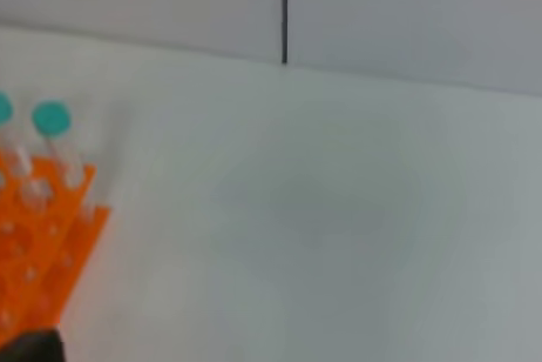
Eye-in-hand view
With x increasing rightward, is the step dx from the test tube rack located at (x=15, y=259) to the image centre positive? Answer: Yes.
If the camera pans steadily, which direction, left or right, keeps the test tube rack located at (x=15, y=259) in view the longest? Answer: Left.
